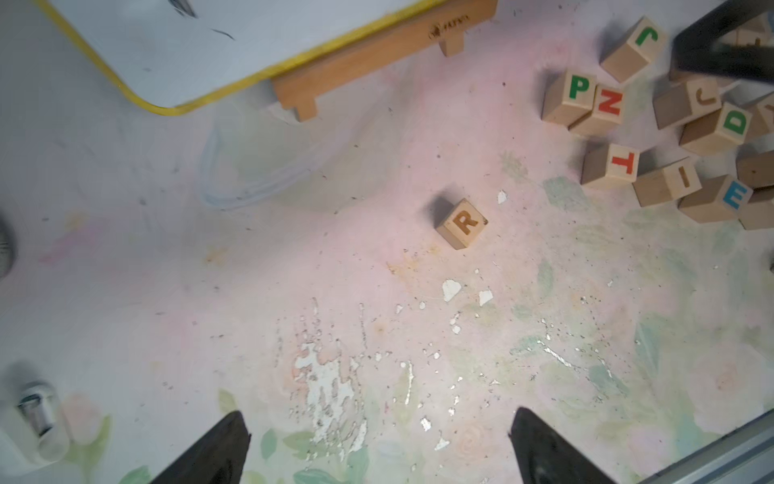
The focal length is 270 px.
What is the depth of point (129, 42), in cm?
16.9
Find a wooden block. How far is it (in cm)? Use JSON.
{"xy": [460, 227], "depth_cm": 24.2}
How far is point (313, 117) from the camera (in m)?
0.260
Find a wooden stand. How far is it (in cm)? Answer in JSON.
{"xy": [439, 26], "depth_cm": 21.0}
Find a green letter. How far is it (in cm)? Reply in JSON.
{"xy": [579, 84], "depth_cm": 23.8}
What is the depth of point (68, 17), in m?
0.152
